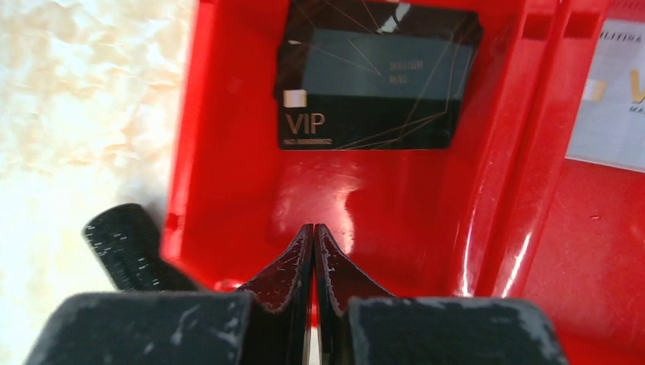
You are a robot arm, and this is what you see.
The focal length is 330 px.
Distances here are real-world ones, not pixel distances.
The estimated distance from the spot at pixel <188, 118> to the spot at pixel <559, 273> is one hundred eighty-eight millimetres.
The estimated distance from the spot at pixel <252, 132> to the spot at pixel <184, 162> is forty-one millimetres.
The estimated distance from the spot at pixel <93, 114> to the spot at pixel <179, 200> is one hundred sixty-eight millimetres.
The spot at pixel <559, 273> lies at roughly one hundred sixty-three millimetres from the camera.
